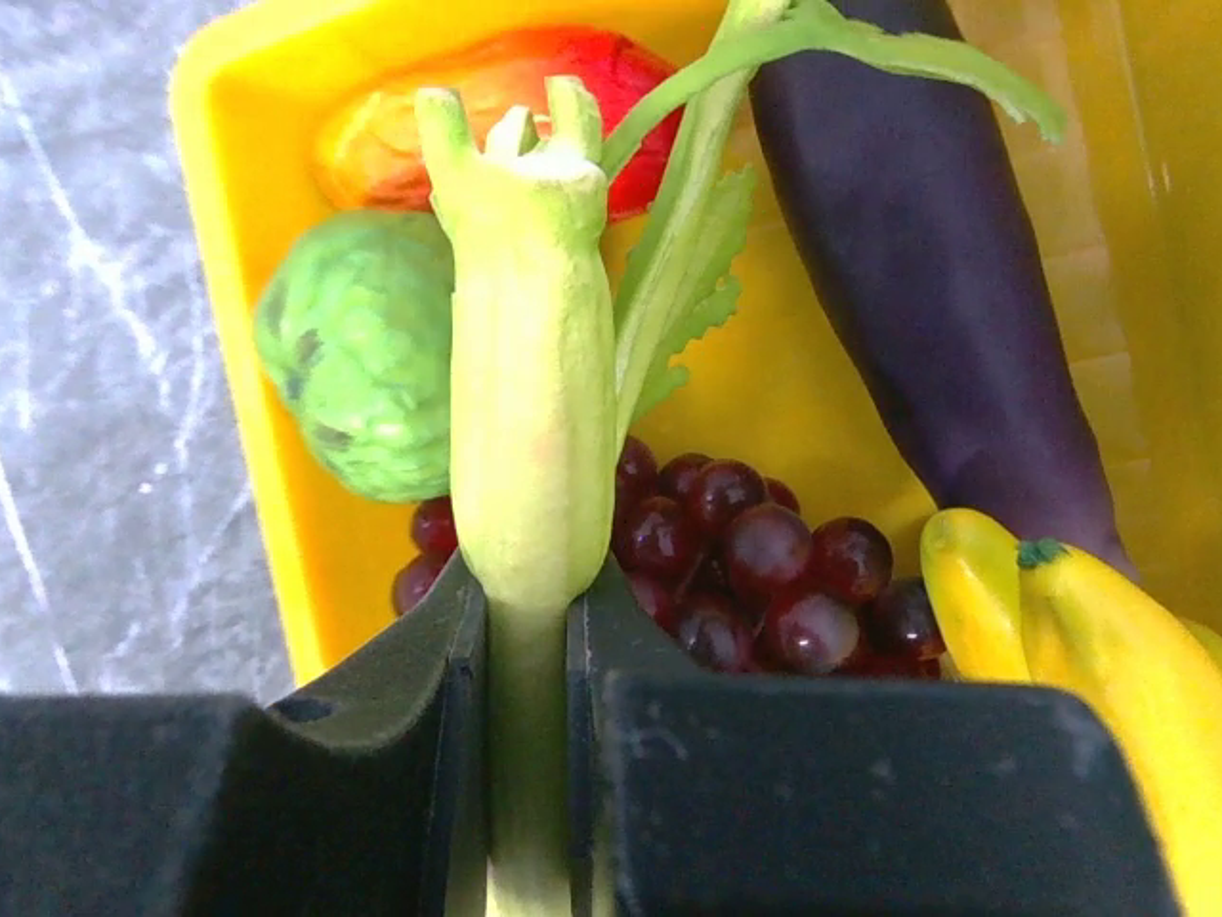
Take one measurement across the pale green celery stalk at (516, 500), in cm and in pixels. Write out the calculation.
Physical size: about 2.1 cm
Edges: (454, 506), (612, 491)
Size in the image = sqrt((612 - 454)^2 + (506 - 491)^2) = 159 px
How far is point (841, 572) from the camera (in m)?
0.19
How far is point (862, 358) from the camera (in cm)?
19.9
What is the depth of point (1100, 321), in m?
0.21
